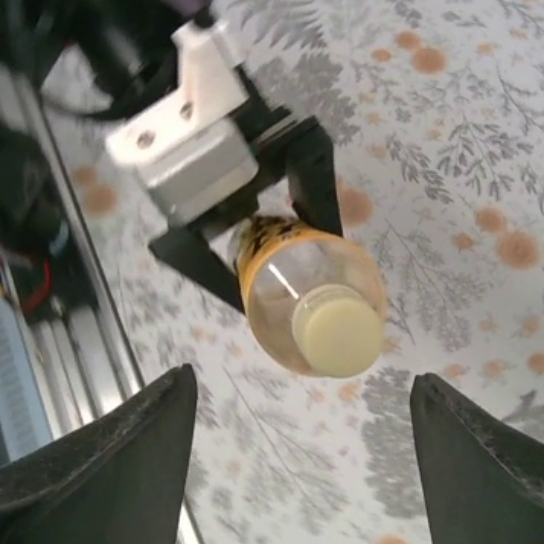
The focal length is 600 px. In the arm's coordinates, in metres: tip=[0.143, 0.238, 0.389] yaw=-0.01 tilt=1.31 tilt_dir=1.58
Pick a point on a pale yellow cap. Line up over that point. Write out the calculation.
Pale yellow cap: pixel (339, 331)
Where the gripper would land: (339, 525)
Gap right in the image ≈ 0.008 m
Gap up in the image ≈ 0.035 m
Image right, in the arm's axes = (cos(yaw), sin(yaw)) = (cos(-0.01), sin(-0.01)) = (1.000, -0.010)
Image up, in the arm's axes = (-sin(yaw), cos(yaw)) = (0.010, 1.000)
Move = gap right × image right + gap up × image up = 0.008 × (1.000, -0.010) + 0.035 × (0.010, 1.000) = (0.008, 0.035) m
Goal = tip + move = (0.143, 0.238) + (0.008, 0.035) = (0.151, 0.273) m
Distance to move = √(0.008² + 0.035²) = 0.036 m
Already lined up (within 0.02 m)? 0.036 ≥ 0.02, so no
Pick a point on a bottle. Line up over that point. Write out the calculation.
Bottle: pixel (314, 296)
Where the gripper would land: (339, 525)
Gap right in the image ≈ 0.000 m
Gap up in the image ≈ 0.048 m
Image right, in the arm's axes = (cos(yaw), sin(yaw)) = (cos(-0.01), sin(-0.01)) = (1.000, -0.010)
Image up, in the arm's axes = (-sin(yaw), cos(yaw)) = (0.010, 1.000)
Move = gap right × image right + gap up × image up = 0.000 × (1.000, -0.010) + 0.048 × (0.010, 1.000) = (0.000, 0.048) m
Goal = tip + move = (0.143, 0.238) + (0.000, 0.048) = (0.143, 0.286) m
Distance to move = √(0.000² + 0.048²) = 0.048 m
Already lined up (within 0.02 m)? 0.048 ≥ 0.02, so no
